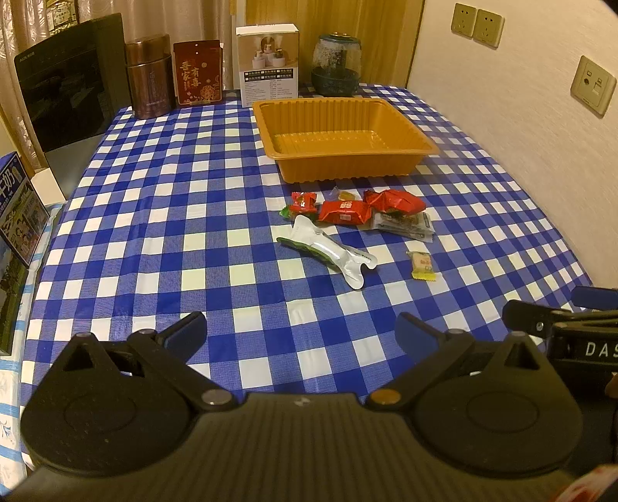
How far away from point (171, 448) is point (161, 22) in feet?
5.53

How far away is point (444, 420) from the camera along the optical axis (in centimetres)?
4.7

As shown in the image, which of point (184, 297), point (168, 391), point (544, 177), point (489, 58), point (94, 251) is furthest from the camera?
point (489, 58)

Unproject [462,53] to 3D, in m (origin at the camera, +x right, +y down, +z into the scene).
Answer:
(0.408, -0.484, 0.525)

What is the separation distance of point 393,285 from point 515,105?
50.8 centimetres

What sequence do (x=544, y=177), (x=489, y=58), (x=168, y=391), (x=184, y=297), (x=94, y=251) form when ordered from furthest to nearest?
1. (x=489, y=58)
2. (x=544, y=177)
3. (x=94, y=251)
4. (x=184, y=297)
5. (x=168, y=391)

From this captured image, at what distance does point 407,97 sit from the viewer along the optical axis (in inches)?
28.62

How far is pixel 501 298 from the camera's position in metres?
0.30

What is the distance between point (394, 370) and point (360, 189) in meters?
0.27

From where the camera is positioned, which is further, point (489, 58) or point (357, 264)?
point (489, 58)

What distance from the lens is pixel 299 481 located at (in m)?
0.04

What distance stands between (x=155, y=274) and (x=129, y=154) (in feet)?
1.01

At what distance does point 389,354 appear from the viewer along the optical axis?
10.13 inches

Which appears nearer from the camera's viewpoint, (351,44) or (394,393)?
(394,393)

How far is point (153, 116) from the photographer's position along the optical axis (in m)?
0.56

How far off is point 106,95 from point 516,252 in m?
1.05

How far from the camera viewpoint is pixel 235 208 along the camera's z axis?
1.252ft

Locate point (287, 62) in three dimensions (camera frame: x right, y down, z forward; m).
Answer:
(-0.030, -0.399, 0.543)

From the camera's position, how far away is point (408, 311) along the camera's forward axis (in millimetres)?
290

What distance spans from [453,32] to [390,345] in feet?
2.52

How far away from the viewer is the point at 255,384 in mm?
233

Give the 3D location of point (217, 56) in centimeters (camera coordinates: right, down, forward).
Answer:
(-18.6, -41.5, 51.9)
